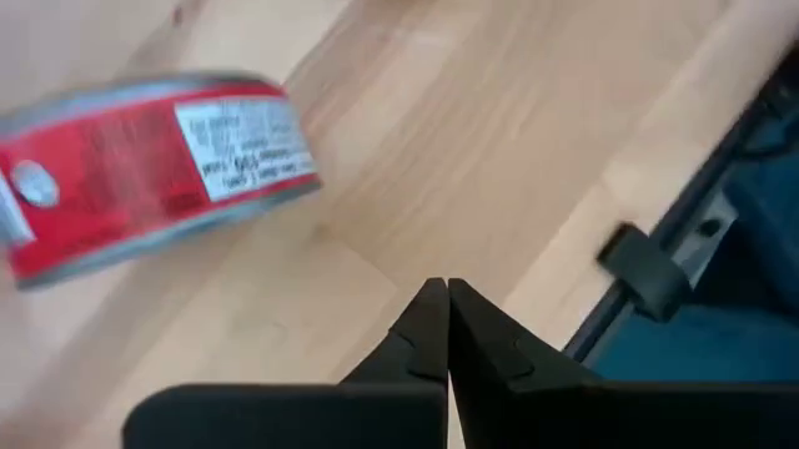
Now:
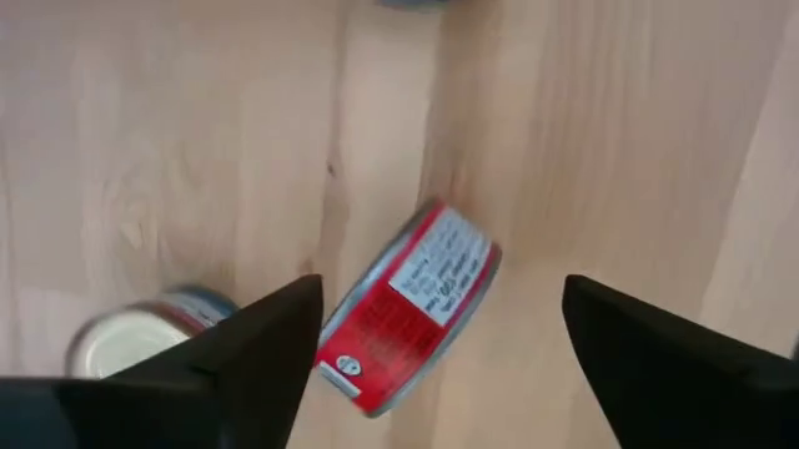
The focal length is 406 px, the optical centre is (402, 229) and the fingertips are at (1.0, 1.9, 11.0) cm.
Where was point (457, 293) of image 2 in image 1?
[253, 177]
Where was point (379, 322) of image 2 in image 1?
[125, 147]
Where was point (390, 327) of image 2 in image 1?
[138, 161]
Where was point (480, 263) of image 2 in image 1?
[295, 171]
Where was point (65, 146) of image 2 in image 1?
out of view
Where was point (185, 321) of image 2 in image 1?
out of view
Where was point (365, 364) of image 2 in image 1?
[65, 192]
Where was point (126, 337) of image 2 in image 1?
out of view
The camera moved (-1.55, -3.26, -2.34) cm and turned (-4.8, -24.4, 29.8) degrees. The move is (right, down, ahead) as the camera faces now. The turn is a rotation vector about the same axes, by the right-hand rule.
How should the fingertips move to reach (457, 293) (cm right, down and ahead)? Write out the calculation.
Same point in image 1: (253, 177)
Lens distortion: small
Without the rotation = (253, 177) rotated by (4.8, 24.4, -29.8) degrees = (410, 181)
Disparity in y = 181 - 293 = -112 px
Pixels from centre = 181 - 229 = -48 px
Depth = (focal length * move down - pixels from centre * move ahead) / disparity = (406 * (-3.26) - (-48) * (-2.34)) / (-112) = (-1323.56 - 112.32) / (-112) = -1435.88 / (-112) = 12.8 cm
Right of the camera = (x - centre x) * depth / focal length = (457 - 402) * 12.8 / 406 = 1.7 cm
Down from the camera = (y - centre y) * depth / focal length = (293 - 229) * 12.8 / 406 = 2.0 cm
Offset = (right, down, depth) - fingertips = (1.7, 2.0, 12.8) - (1.0, 1.9, 11.0) = (0.7, 0.1, 1.8) cm
Would the fingertips close on that exact spot? no
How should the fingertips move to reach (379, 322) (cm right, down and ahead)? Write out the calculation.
Same point in image 1: (125, 147)
Lens distortion: small
Without the rotation = (125, 147) rotated by (4.8, 24.4, -29.8) degrees = (313, 215)
Disparity in y = 215 - 322 = -107 px
Pixels from centre = 215 - 229 = -14 px
Depth = (focal length * move down - pixels from centre * move ahead) / disparity = (406 * (-3.26) - (-14) * (-2.34)) / (-107) = (-1323.56 - 32.76) / (-107) = -1356.32 / (-107) = 12.7 cm
Right of the camera = (x - centre x) * depth / focal length = (379 - 402) * 12.7 / 406 = -0.7 cm
Down from the camera = (y - centre y) * depth / focal length = (322 - 229) * 12.7 / 406 = 2.9 cm
Offset = (right, down, depth) - fingertips = (-0.7, 2.9, 12.7) - (1.0, 1.9, 11.0) = (-1.7, 1.0, 1.7) cm
Would the fingertips close on that exact spot? maybe
